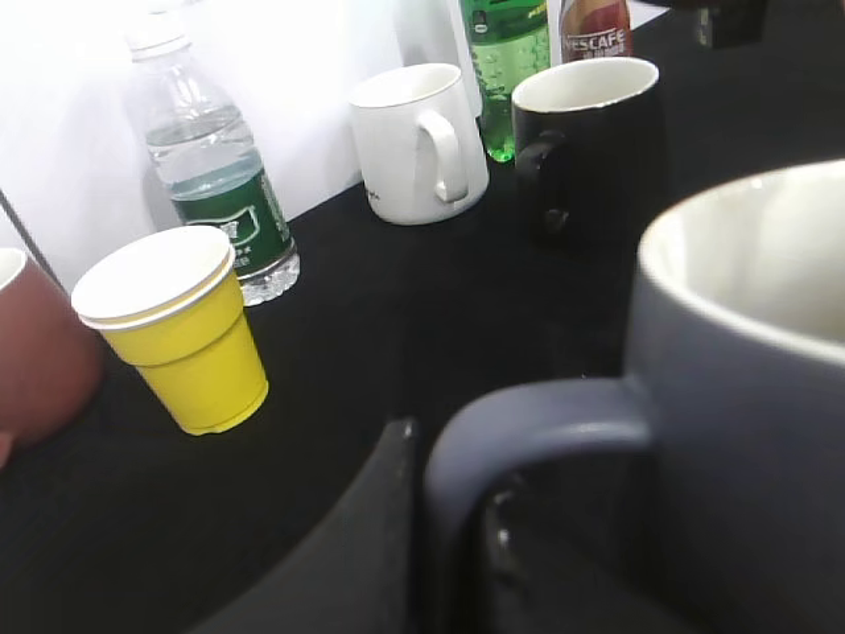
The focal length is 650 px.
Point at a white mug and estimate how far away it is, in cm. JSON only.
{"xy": [415, 138], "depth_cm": 41.1}
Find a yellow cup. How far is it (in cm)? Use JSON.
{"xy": [180, 330], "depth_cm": 27.7}
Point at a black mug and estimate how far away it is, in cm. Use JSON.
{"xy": [593, 132], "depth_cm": 33.6}
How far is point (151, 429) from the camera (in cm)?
32.4
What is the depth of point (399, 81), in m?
0.460
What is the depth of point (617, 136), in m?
0.338
